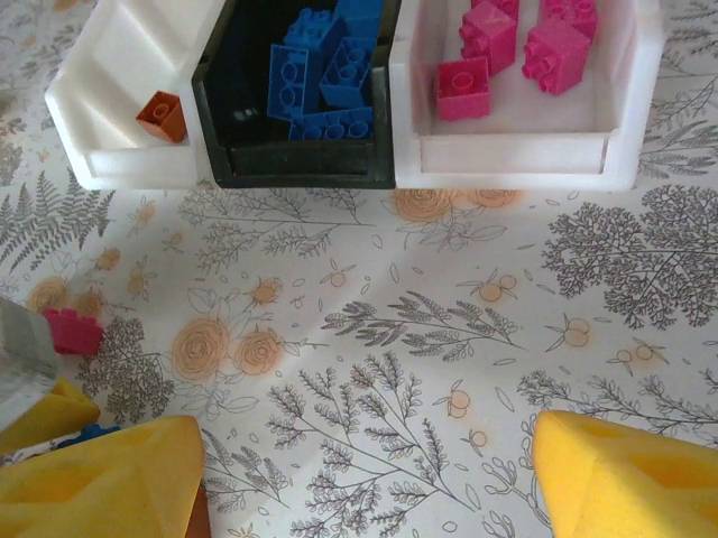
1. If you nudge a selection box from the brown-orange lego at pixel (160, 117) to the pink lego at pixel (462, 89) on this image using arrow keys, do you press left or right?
right
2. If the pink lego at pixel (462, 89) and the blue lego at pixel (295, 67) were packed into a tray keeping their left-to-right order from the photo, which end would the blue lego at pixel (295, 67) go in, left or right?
left
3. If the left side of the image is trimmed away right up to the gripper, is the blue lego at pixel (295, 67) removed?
yes
